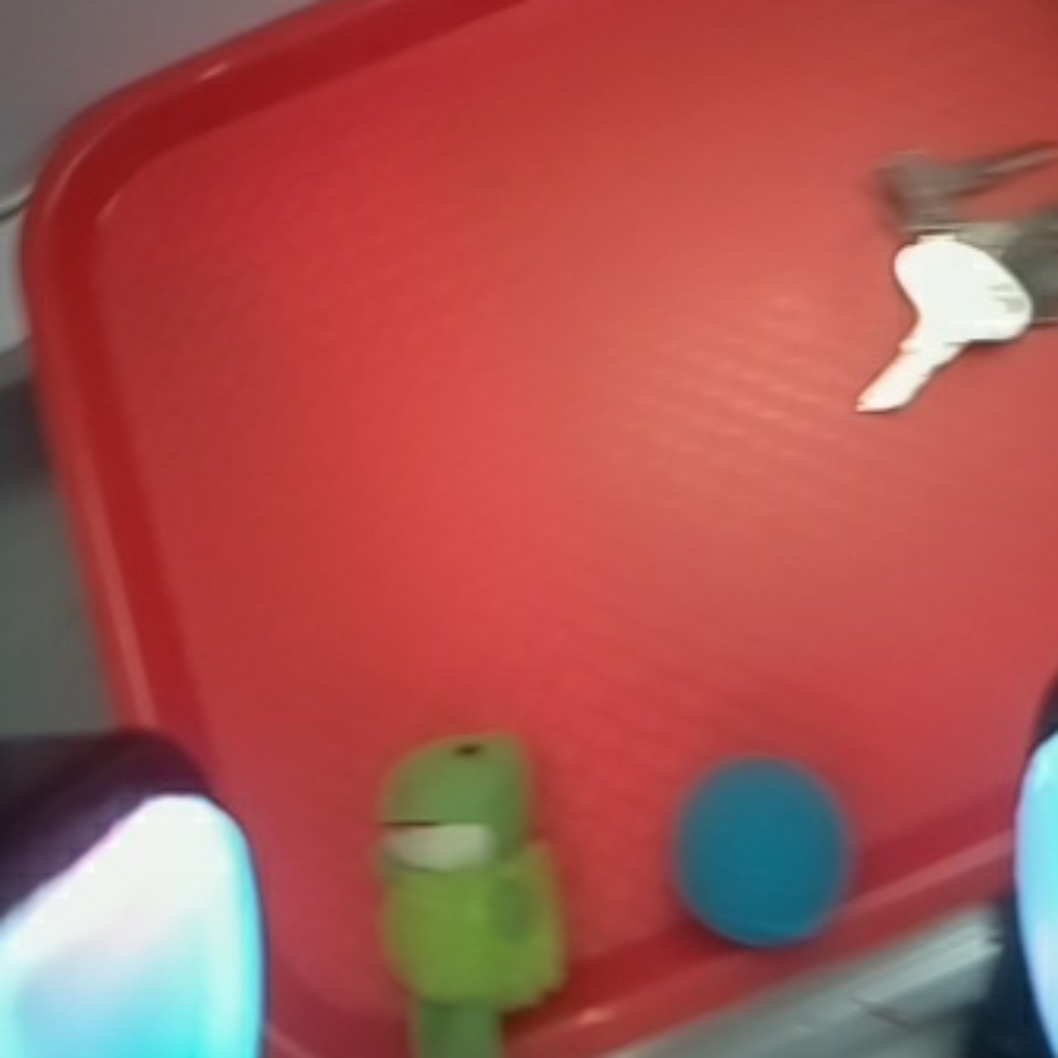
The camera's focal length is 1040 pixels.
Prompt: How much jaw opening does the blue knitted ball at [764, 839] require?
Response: around 4.0 cm

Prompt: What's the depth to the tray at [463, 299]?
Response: around 30.9 cm

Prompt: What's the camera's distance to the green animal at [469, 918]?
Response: around 22.5 cm

